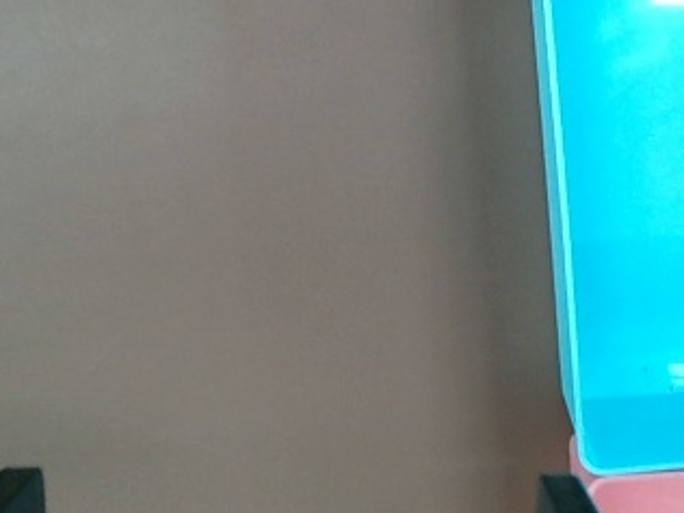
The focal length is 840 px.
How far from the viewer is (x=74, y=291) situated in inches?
23.77

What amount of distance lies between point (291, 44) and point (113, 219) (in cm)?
17.5

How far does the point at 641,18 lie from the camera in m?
0.543

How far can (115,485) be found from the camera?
62.9 cm

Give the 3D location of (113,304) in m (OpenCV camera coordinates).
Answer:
(-0.163, 0.033, 0.604)

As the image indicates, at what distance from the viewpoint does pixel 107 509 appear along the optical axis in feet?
2.074

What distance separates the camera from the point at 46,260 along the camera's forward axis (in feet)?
1.973

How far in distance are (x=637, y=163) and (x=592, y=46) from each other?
0.279 feet

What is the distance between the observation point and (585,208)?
571 mm

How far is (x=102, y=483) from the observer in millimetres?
629

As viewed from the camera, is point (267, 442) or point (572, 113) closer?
point (572, 113)

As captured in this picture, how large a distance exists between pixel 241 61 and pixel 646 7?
0.274 m

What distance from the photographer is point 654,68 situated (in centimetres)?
54.9

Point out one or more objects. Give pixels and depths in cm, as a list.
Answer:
- blue bin (559, 208): 48.8 cm

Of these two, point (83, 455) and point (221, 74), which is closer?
point (221, 74)

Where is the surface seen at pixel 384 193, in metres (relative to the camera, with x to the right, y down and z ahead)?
(0.029, -0.044, 0.576)

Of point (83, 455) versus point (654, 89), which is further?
point (83, 455)

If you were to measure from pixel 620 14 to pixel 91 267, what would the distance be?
40.4 centimetres
